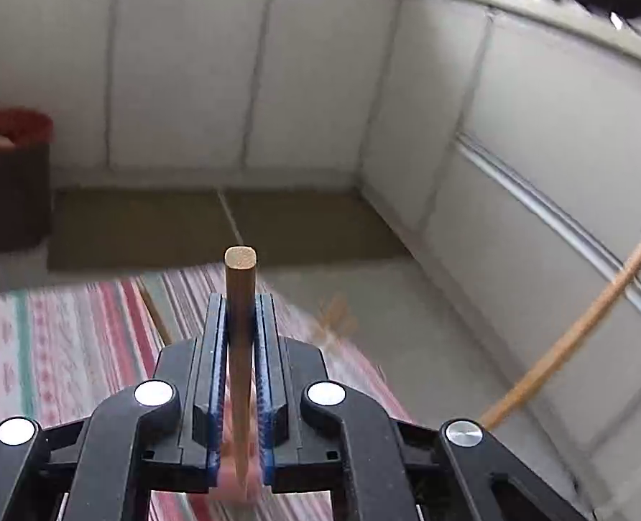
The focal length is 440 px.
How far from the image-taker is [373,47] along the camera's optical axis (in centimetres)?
122.0

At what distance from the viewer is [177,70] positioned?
104.3 cm

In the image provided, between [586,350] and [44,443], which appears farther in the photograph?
[586,350]

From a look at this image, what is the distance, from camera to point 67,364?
450mm

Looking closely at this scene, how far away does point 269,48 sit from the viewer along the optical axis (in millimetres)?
1105

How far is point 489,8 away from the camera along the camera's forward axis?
0.86 m

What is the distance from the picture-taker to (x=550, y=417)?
835 millimetres

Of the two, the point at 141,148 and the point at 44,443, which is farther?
the point at 141,148

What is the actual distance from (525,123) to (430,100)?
1.124 feet

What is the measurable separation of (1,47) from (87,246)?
22.63 inches

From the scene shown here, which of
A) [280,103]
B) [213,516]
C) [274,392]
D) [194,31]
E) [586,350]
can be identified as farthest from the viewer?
[280,103]

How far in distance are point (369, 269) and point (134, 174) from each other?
73.3 cm

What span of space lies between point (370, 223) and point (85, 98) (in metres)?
0.93

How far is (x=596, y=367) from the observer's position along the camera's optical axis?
0.72 metres

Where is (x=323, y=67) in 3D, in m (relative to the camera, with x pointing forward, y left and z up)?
(1.203, -0.022, 0.556)

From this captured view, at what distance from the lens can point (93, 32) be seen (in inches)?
34.88

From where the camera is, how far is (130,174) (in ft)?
3.91

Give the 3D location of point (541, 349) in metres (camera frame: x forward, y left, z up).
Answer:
(0.856, -0.478, -0.201)

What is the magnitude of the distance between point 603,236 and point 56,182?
1.37 m

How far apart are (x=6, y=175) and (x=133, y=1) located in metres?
0.53

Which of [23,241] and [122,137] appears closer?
[23,241]

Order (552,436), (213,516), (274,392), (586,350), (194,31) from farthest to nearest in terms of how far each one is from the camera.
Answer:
(194,31), (552,436), (586,350), (213,516), (274,392)

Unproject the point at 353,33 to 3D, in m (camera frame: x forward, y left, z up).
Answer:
(1.168, -0.114, 0.650)
